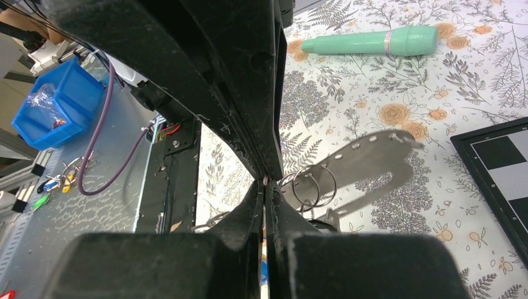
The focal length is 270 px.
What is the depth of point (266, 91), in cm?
10.2
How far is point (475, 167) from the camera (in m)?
0.29
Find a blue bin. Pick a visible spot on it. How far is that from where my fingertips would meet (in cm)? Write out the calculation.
Where the fingertips would meet: pixel (265, 185), depth ≈ 14.9 cm
Blue bin: pixel (76, 99), depth ≈ 72.6 cm
Ahead = object depth - fingertip depth = 72.6 - 14.9 = 57.7 cm
Right of the fingertips ≈ -51.8 cm
Down from the fingertips ≈ -16.1 cm
Total distance = sqrt(ahead^2 + right^2 + down^2) = sqrt(57.7^2 + (-51.8)^2 + (-16.1)^2) = 79.2 cm
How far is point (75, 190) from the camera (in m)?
0.61
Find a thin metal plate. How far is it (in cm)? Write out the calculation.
Position in the image: (373, 156)
Edge pixels: (309, 201), (415, 142)
Apparent size = sqrt((415 - 309)^2 + (201 - 142)^2) = 121 px
Physical size ≈ 16.2 cm
Distance from the camera = focal length * physical size / apparent size = 270 * 16.2 / 121 = 36.1 cm
